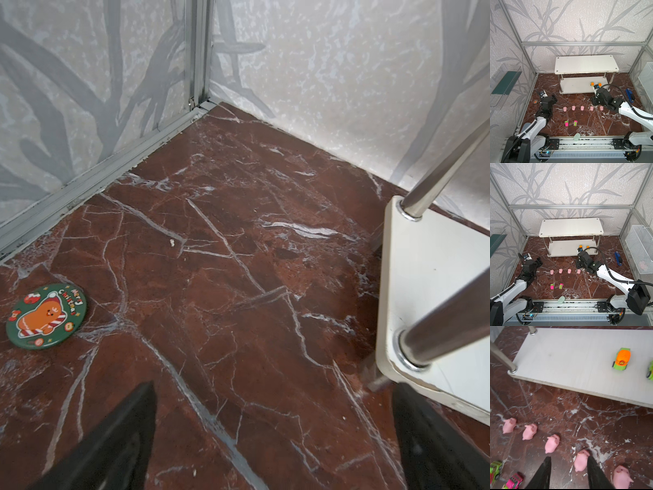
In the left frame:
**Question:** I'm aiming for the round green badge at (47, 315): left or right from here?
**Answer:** Left!

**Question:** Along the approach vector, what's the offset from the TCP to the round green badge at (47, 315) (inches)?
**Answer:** About 4.0 in.

